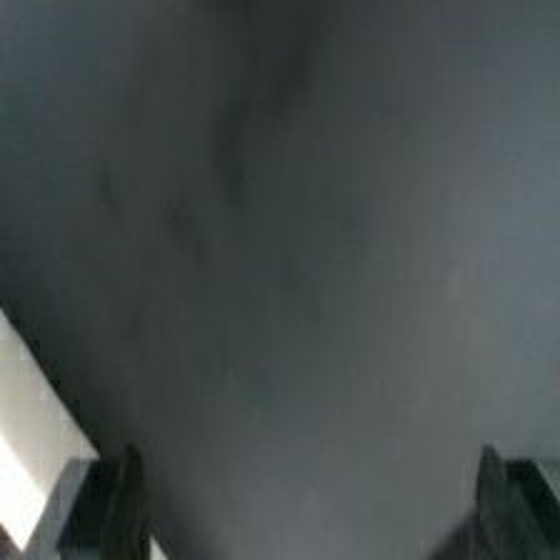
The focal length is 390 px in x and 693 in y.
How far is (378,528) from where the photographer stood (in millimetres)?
175

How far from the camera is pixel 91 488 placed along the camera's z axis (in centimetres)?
7.5
